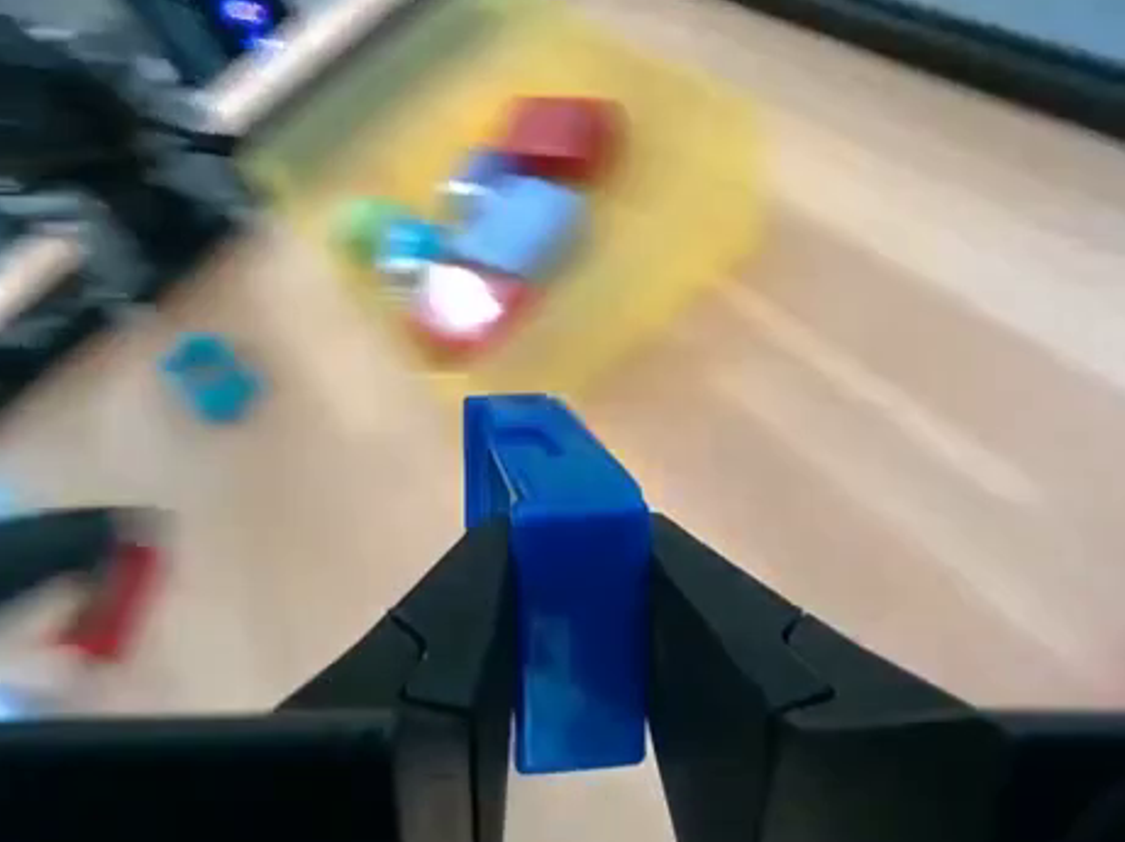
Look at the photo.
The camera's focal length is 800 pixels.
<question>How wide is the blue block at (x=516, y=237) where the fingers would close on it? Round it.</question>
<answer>Approx. 2 in</answer>
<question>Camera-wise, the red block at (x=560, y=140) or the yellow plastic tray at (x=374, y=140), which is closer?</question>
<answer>The red block</answer>
